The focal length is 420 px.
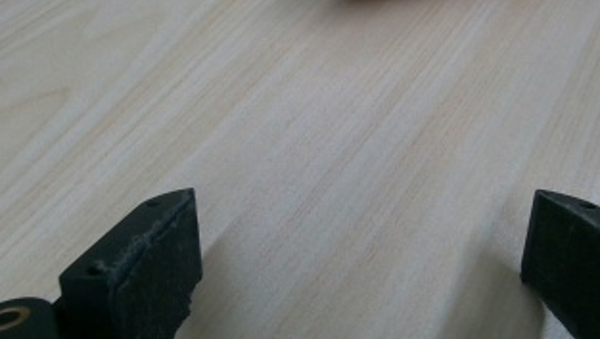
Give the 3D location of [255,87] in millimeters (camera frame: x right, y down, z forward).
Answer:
(-14, -26, 135)

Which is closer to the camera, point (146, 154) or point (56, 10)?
point (146, 154)

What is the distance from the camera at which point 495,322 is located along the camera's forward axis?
0.096m

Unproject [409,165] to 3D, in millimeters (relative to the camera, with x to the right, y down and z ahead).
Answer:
(31, -1, 118)

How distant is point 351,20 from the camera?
5.84 inches

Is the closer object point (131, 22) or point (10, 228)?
point (10, 228)

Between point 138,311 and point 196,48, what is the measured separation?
4.00 inches

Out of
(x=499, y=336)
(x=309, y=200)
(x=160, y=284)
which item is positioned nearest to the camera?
(x=160, y=284)

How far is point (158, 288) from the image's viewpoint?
70mm

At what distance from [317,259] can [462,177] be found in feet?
0.156

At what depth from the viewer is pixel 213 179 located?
0.390 ft

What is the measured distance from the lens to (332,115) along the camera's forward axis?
0.128 m

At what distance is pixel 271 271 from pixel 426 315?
40 millimetres

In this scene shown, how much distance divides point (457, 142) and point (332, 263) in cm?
5.2

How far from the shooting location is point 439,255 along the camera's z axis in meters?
0.104

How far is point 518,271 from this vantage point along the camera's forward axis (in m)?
0.101

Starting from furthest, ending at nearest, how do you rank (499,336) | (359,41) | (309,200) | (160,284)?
(359,41) → (309,200) → (499,336) → (160,284)

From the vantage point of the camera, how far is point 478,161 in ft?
0.386

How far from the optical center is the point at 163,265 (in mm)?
73

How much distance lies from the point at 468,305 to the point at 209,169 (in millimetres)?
78

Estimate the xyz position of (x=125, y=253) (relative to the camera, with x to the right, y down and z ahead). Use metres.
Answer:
(-0.026, 0.013, 0.063)

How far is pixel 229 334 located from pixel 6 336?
0.171 ft

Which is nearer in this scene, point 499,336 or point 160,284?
point 160,284
